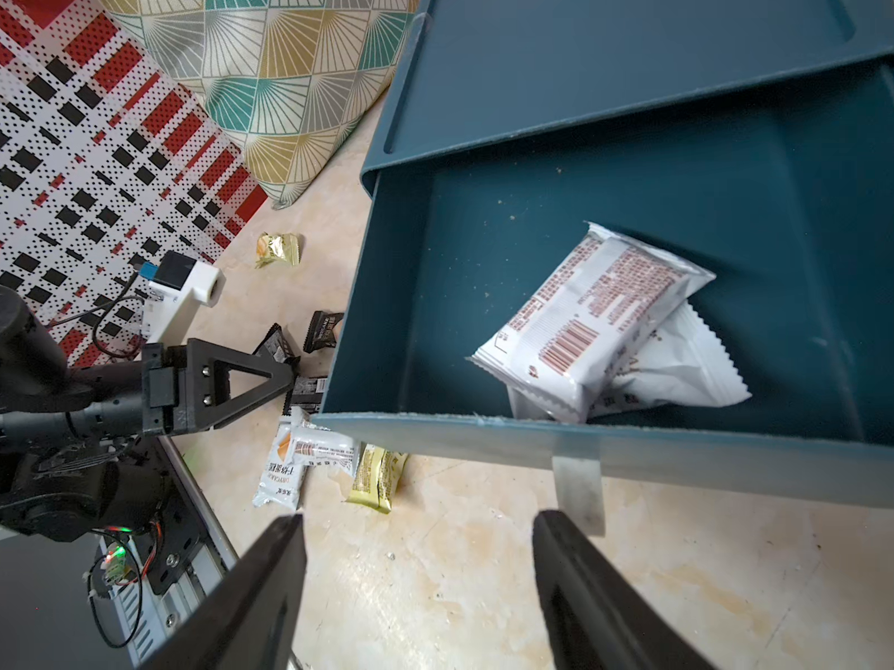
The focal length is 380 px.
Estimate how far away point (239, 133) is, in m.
0.550
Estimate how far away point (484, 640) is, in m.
0.268
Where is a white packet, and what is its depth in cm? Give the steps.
Pixel: (620, 282)
Edges: (523, 393), (655, 248)
Size in the image = √((655 - 523)² + (393 - 248)²) = 196 px
Physical size ≈ 7.6 cm
Distance from the camera = focal length · physical size / size in the image = 380 · 7.6 / 196 = 14.7 cm
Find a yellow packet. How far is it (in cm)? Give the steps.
Pixel: (382, 464)
Edges: (357, 471), (397, 484)
Size in the image = √((397 - 357)² + (484 - 471)²) = 42 px
Physical size ≈ 4.0 cm
Distance from the camera = focal length · physical size / size in the image = 380 · 4.0 / 42 = 36.2 cm
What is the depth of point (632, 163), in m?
0.199
